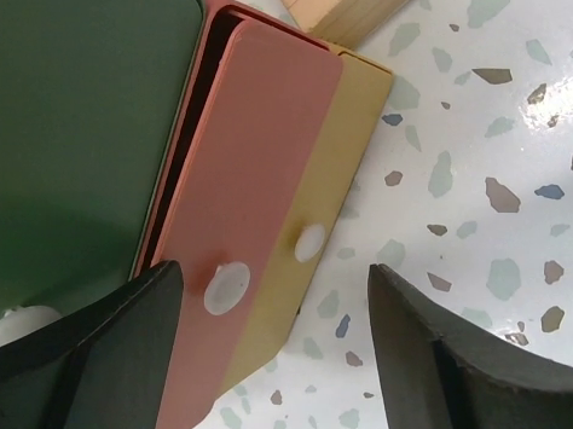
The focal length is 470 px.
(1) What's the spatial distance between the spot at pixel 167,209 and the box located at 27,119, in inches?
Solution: 2.1
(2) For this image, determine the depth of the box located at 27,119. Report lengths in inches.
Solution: 3.8
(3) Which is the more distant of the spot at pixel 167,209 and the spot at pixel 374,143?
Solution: spot at pixel 374,143
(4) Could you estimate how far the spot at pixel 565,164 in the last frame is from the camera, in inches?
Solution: 8.2
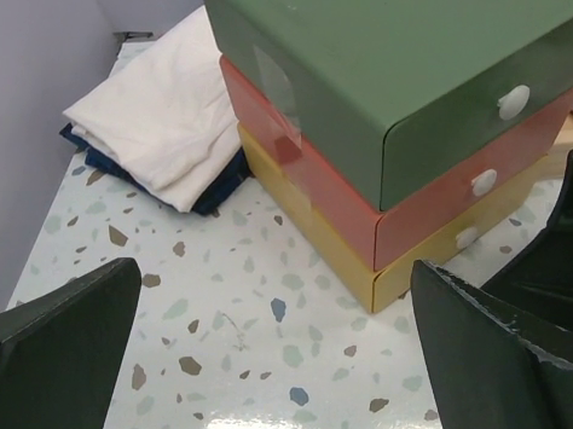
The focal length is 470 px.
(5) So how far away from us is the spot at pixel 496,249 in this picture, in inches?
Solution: 16.2
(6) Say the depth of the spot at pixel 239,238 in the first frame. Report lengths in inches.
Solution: 7.2
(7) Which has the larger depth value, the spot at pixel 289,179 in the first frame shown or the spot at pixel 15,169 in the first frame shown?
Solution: spot at pixel 289,179 in the first frame shown
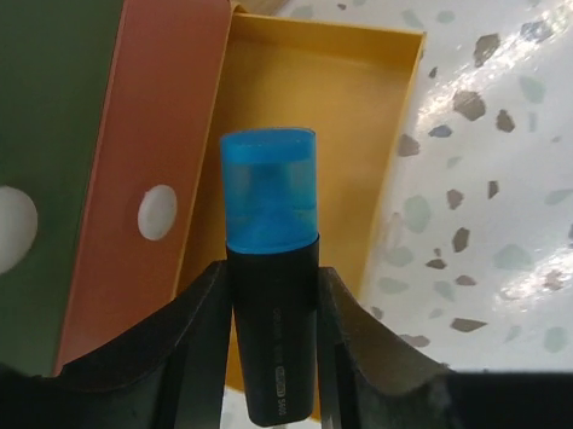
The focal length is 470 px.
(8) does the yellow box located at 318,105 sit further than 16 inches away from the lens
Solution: no
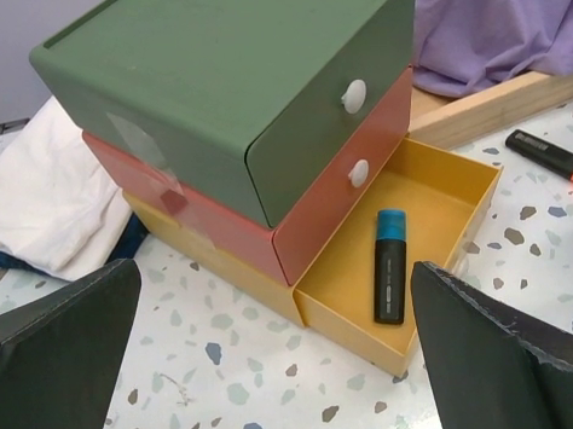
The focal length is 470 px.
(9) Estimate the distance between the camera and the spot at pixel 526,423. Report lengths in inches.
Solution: 3.0
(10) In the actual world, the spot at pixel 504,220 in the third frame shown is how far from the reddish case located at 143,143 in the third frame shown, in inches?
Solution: 7.5
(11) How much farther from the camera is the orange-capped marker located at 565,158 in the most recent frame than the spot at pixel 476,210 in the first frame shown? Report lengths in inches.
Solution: 8.1
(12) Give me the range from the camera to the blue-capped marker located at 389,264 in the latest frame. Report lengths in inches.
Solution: 15.8
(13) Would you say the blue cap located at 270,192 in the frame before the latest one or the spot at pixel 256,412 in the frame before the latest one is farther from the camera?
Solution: spot at pixel 256,412 in the frame before the latest one
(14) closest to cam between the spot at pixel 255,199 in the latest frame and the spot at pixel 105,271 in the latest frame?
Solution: spot at pixel 105,271 in the latest frame
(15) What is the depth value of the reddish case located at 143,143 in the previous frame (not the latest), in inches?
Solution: 6.6
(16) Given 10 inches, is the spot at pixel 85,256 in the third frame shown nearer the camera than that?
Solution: yes
